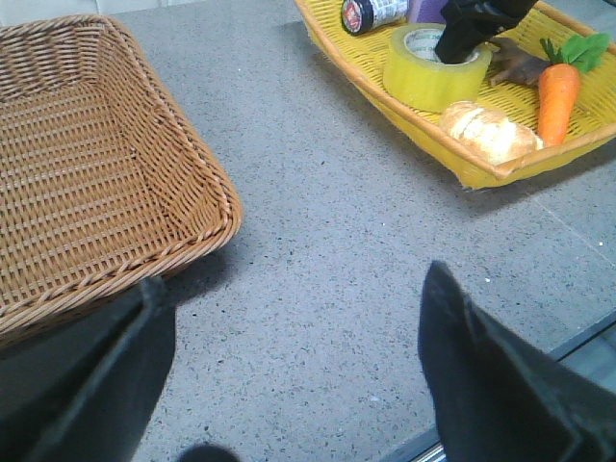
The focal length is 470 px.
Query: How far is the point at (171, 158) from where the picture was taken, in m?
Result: roughly 0.381 m
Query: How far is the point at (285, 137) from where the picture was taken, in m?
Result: roughly 0.482 m
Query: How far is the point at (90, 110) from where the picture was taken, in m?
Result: roughly 0.462 m
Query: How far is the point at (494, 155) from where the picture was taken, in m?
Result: roughly 0.411 m
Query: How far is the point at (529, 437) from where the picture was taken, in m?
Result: roughly 0.074 m
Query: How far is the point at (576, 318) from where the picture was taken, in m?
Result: roughly 0.353 m
